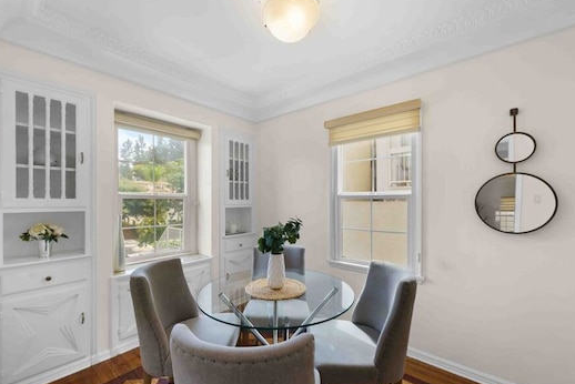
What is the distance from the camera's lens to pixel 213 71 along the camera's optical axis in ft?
9.57

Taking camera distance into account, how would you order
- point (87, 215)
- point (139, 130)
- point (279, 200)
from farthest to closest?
point (279, 200) > point (139, 130) > point (87, 215)

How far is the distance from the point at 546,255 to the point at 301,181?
2153mm

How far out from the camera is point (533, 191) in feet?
6.39

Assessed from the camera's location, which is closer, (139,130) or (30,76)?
(30,76)

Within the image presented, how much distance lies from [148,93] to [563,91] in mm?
3178

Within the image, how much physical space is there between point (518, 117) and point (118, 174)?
3278mm

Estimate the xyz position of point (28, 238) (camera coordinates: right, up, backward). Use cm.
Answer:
(-189, -34, -215)

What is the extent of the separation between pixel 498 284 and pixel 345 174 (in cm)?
157

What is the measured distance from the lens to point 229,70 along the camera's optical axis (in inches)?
114

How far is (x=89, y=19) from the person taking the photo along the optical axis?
2.11 m

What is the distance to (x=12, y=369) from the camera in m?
1.98

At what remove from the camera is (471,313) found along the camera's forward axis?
2.20m

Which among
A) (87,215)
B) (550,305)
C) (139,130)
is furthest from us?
(139,130)

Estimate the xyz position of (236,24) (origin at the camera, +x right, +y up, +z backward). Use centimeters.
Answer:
(-36, 119, -217)

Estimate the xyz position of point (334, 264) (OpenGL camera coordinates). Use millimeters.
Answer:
(479, -744, -3004)

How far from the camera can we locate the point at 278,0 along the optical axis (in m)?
1.51

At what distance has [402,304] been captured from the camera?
151 centimetres

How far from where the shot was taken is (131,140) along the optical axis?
2940 millimetres

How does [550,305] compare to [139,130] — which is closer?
[550,305]

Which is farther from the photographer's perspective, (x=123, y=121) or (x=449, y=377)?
(x=123, y=121)

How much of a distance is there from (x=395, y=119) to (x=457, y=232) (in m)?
1.06

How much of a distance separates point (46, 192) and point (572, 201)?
140 inches
